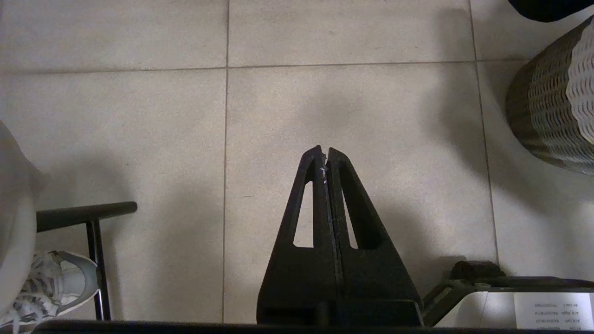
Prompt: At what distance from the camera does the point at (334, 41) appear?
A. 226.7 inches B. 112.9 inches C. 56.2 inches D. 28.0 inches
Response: D. 28.0 inches

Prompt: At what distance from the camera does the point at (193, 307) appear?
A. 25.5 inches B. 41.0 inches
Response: A. 25.5 inches

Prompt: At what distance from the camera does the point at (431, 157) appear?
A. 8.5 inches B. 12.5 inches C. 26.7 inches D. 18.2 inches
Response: C. 26.7 inches

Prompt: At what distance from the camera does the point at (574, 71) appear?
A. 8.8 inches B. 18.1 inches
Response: B. 18.1 inches

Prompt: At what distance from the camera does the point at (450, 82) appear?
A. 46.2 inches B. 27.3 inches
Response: B. 27.3 inches

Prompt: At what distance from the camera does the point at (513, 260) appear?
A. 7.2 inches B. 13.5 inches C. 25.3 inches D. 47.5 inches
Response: C. 25.3 inches

